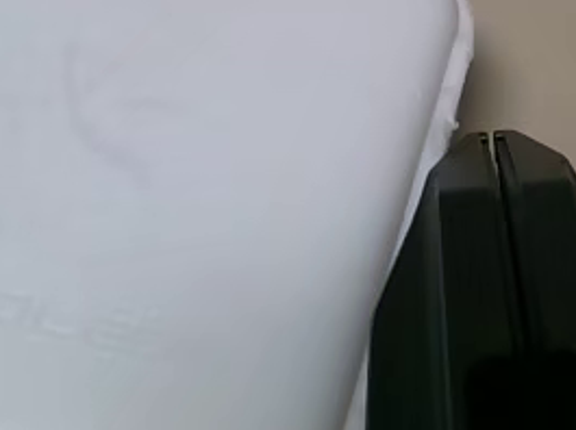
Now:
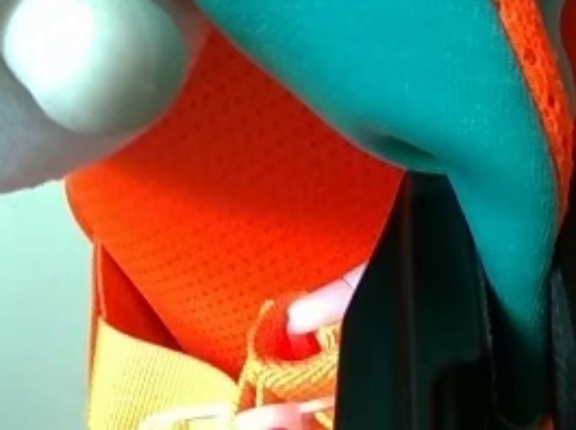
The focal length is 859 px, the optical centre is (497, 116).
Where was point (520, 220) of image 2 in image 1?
moved
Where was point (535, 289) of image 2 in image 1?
moved
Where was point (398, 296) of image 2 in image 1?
on the gripper
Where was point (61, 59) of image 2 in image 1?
out of view
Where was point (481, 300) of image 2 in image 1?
on the gripper
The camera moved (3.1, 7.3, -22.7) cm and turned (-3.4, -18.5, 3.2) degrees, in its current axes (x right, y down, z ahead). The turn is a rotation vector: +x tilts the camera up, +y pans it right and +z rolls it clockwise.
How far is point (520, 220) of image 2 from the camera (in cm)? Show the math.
Same point in image 1: it moved, so can't triangulate
Depth ≈ 9.3 cm
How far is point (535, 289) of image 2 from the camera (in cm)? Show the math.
Same point in image 1: it moved, so can't triangulate
Depth ≈ 9.7 cm
